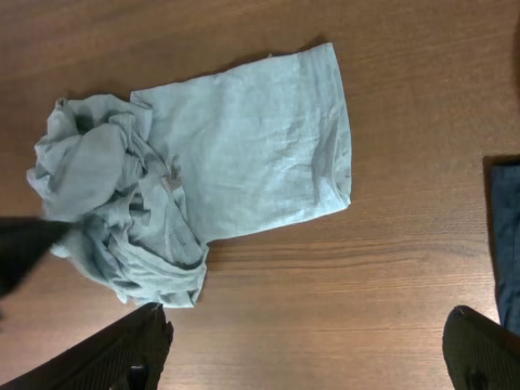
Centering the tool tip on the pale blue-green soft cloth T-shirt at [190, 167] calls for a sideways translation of 13.0 cm to the left.
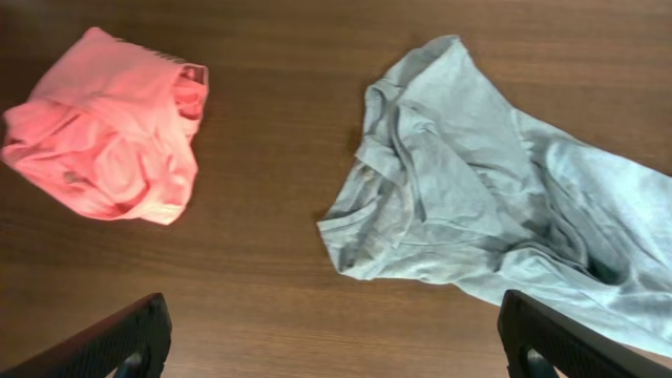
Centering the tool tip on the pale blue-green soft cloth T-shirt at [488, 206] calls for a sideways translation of 17.4 cm to the right.
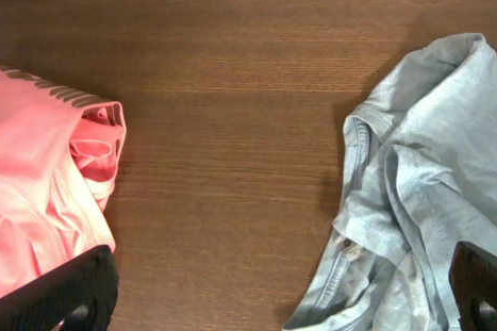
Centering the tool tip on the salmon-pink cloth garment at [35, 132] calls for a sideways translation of 20.8 cm to the left.
